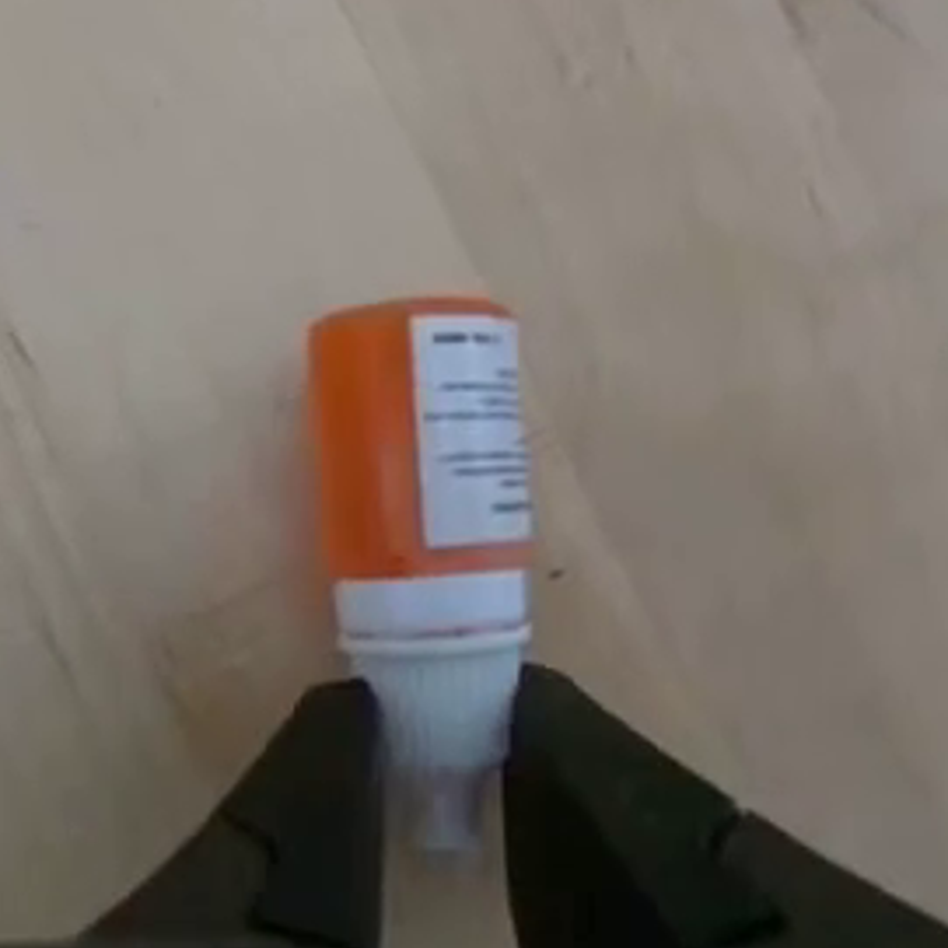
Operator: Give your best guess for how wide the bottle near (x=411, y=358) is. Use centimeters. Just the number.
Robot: 1.6
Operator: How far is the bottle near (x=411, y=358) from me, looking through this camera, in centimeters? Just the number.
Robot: 8.9
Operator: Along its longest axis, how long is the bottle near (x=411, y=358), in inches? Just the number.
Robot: 1.8
